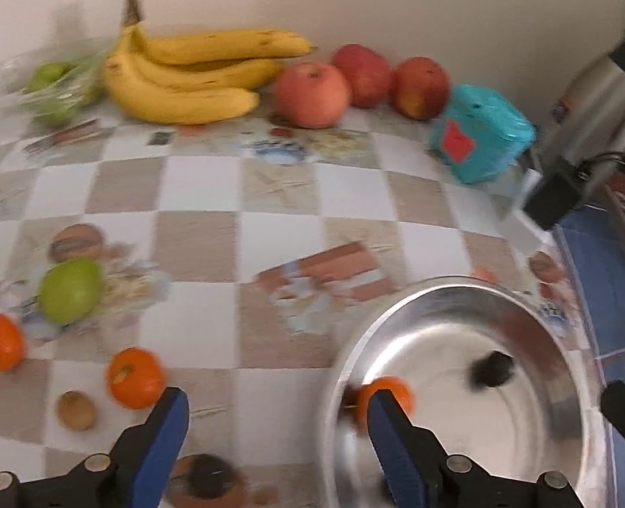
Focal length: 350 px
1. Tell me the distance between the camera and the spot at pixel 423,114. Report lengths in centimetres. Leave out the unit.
39.0
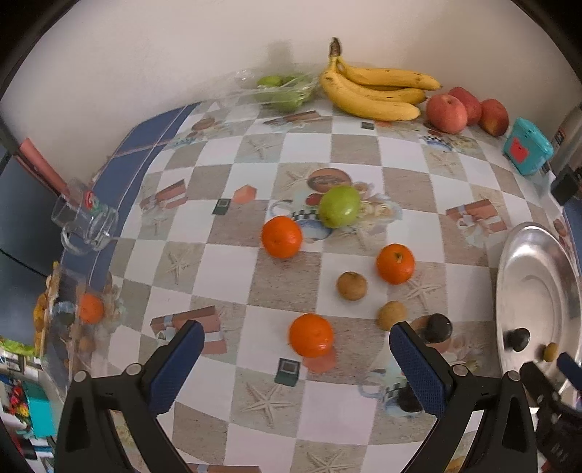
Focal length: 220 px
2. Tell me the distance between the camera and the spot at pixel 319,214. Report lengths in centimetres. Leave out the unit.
21.8
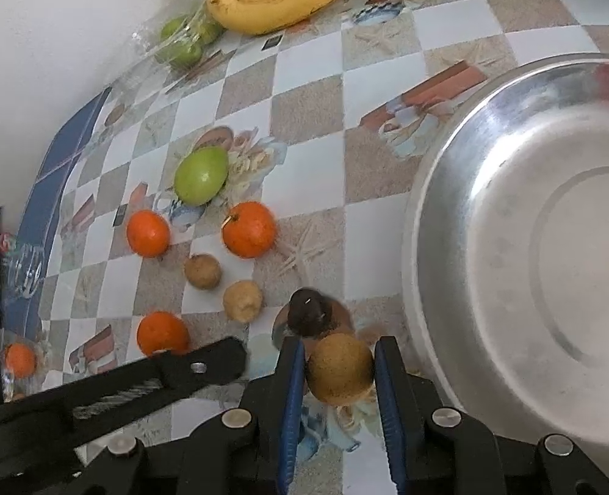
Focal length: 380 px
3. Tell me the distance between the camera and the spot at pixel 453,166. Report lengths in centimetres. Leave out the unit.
18.0
